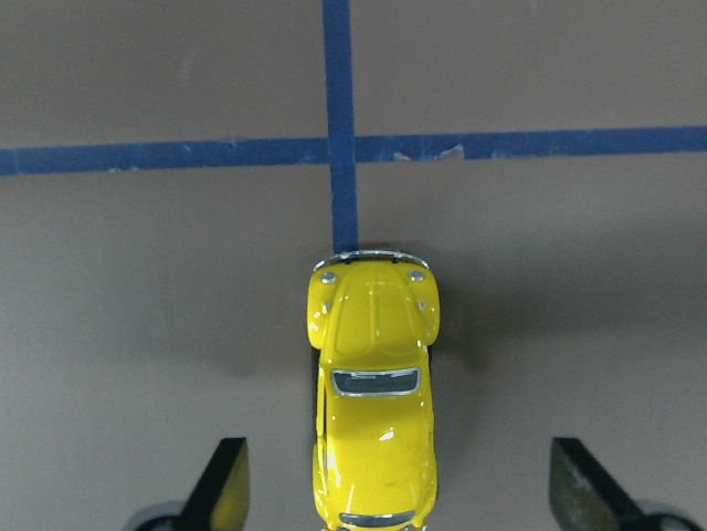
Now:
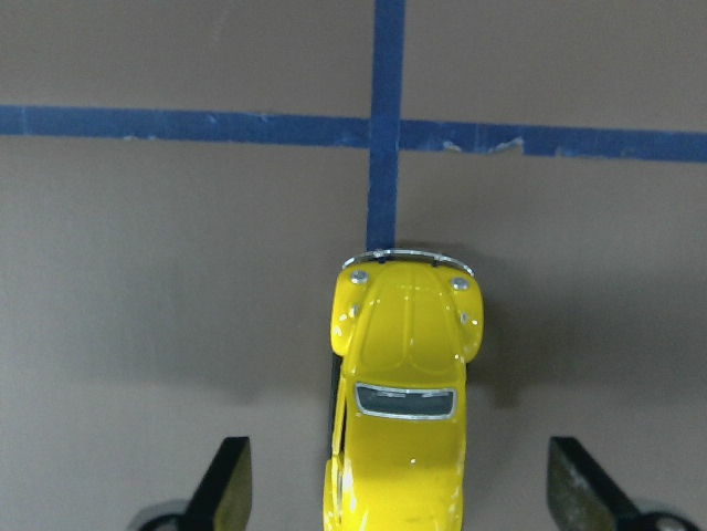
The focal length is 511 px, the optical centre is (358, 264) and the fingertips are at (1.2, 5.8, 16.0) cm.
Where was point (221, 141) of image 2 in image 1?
[197, 167]
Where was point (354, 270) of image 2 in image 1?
[323, 272]
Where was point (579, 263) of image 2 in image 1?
[521, 250]
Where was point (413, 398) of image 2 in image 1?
[383, 379]
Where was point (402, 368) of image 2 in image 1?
[371, 354]
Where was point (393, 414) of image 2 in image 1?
[367, 393]
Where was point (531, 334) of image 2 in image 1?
[486, 312]
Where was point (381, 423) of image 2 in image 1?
[357, 402]
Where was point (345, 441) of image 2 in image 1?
[326, 422]
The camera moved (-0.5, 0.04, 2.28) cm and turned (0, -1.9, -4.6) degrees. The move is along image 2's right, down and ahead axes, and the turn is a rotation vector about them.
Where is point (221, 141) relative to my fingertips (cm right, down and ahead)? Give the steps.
Same point in image 1: (197, 167)
Lens distortion: small, but the point shifts too little to triangulate reliably
Depth by eye ≈ 17.2 cm
Right of the camera = (x - centre x) * depth / focal length = (221 - 358) * 17.2 / 511 = -4.6 cm
Down from the camera = (y - centre y) * depth / focal length = (141 - 264) * 17.2 / 511 = -4.1 cm
Offset = (right, down, depth) - fingertips = (-4.6, -4.1, 17.2) - (1.2, 5.8, 16.0) = (-5.8, -9.9, 1.2) cm
Between the fingers? no
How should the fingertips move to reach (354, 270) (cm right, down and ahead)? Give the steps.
Same point in image 1: (323, 272)
Lens distortion: small, but the point shifts too little to triangulate reliably
Depth by eye ≈ 16.2 cm
Right of the camera = (x - centre x) * depth / focal length = (354 - 358) * 16.2 / 511 = -0.1 cm
Down from the camera = (y - centre y) * depth / focal length = (270 - 264) * 16.2 / 511 = 0.2 cm
Offset = (right, down, depth) - fingertips = (-0.1, 0.2, 16.2) - (1.2, 5.8, 16.0) = (-1.3, -5.6, 0.2) cm
Between the fingers? no
